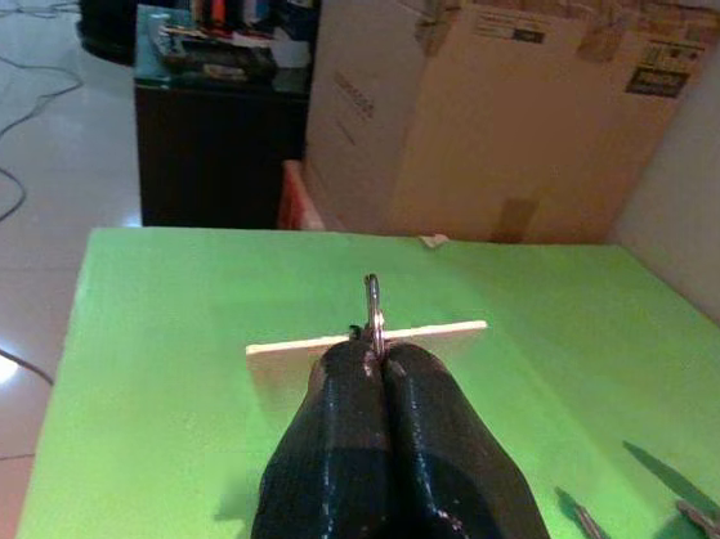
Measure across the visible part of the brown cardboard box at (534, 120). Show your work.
Real span: about 45.7 cm
Edges: (309, 120), (669, 120)
Span in pixels = 669 - 309 = 360 px
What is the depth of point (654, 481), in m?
0.346
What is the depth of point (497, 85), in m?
0.482
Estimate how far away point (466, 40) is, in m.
0.447
